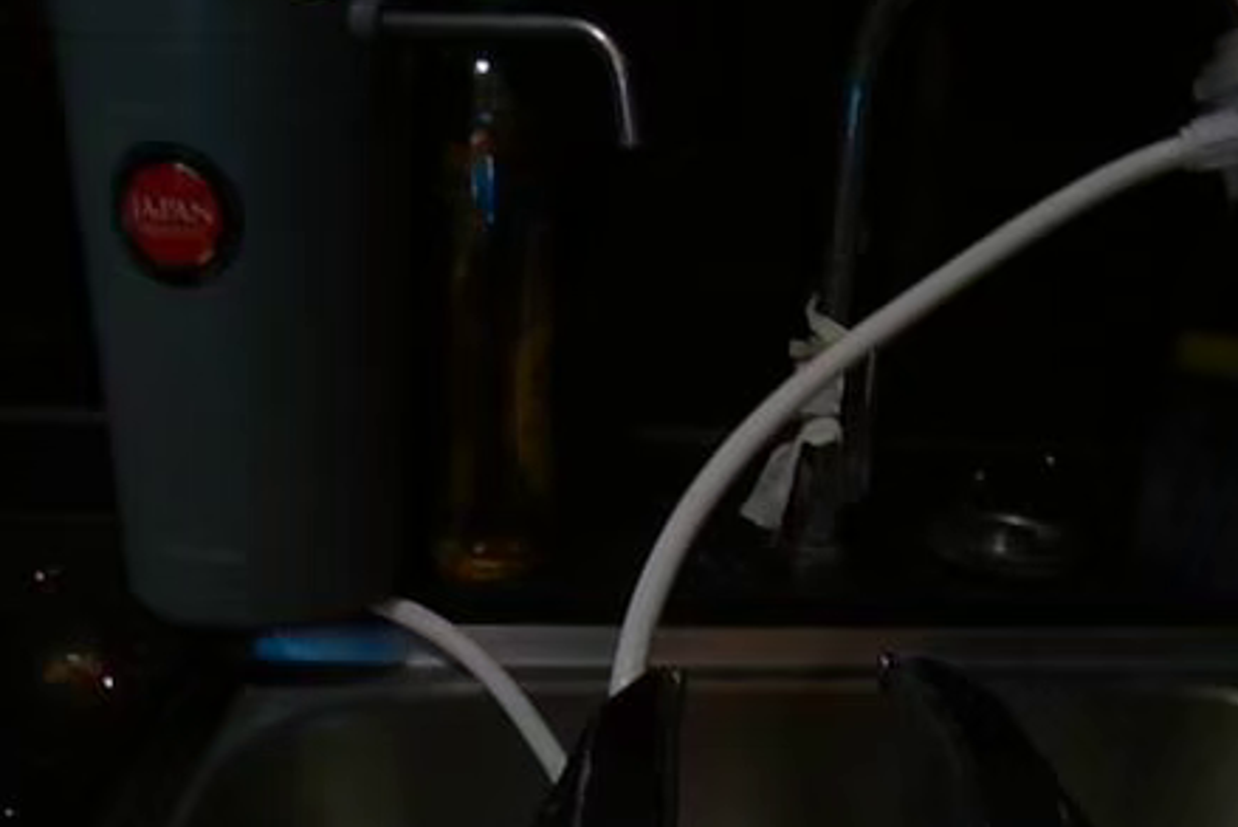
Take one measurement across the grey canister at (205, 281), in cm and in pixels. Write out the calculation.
Real size ~ 11.3 cm
Edge pixels: (91, 297), (399, 256)
Apparent size = sqrt((399 - 91)**2 + (297 - 256)**2) = 311 px
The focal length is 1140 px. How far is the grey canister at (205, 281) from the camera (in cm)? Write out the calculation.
Depth = focal length * real size / apparent size = 1140 * 11.3 / 311 = 41.4 cm
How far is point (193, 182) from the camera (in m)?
0.394
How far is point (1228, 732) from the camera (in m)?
0.527
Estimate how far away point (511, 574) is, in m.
0.540
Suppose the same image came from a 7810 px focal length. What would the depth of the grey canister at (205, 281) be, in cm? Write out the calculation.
Depth = focal length * real size / apparent size = 7810 * 11.3 / 311 = 283.8 cm
